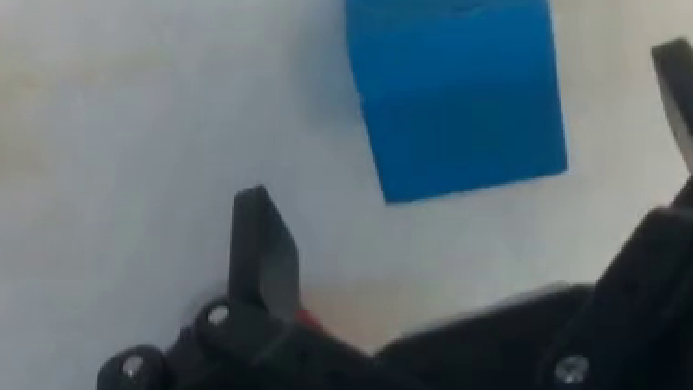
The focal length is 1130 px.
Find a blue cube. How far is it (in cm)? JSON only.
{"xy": [448, 12], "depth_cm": 26.6}
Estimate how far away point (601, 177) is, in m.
0.349
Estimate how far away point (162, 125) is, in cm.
33.8
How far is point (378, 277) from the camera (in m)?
0.372
